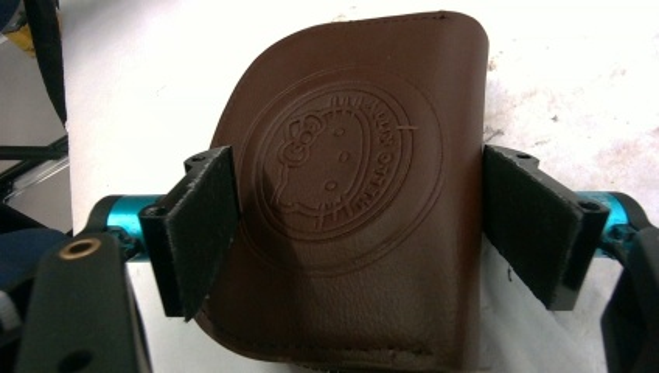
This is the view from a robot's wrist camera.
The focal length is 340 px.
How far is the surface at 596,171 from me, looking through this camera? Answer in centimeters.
About 9.7 cm from the camera.
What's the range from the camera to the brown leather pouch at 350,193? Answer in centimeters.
Around 8.6 cm.
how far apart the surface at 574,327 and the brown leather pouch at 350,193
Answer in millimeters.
64 mm
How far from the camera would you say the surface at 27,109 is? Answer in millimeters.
About 1605 mm.
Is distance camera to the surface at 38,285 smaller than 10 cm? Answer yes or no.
yes
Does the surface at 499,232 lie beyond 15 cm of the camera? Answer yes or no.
no
